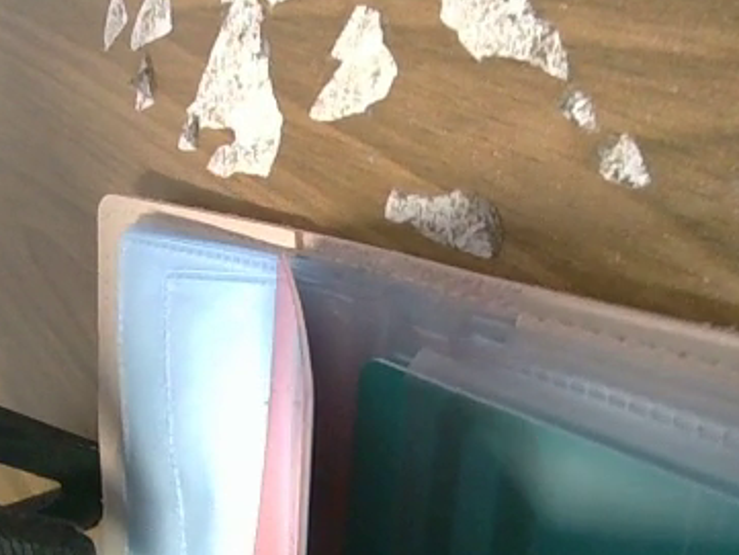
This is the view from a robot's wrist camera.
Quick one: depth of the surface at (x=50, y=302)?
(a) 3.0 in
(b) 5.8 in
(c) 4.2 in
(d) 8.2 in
d
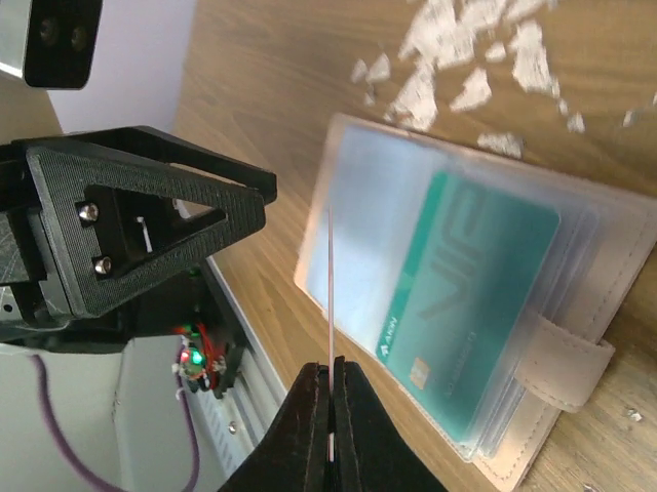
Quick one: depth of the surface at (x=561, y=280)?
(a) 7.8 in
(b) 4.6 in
b
